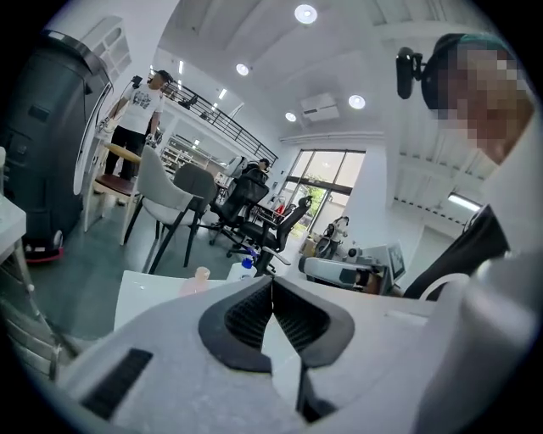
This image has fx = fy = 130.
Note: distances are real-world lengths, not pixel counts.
Let me check the distance from point (169, 253) to point (262, 178).

130.9 cm

Tell me the distance between the spot at pixel (244, 269) and the pink bottle at pixel (199, 279).

12.1 cm

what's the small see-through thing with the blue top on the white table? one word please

bottle

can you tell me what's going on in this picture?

a fisheye view over a gripper with black ribbed fingers shows a white table with a couple of bottles, a person close by on the right, and a bright workspace with chairs and other people behind.

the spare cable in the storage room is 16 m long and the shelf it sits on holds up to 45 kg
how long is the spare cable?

16 m

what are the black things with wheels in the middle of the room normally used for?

sitting on at a desk

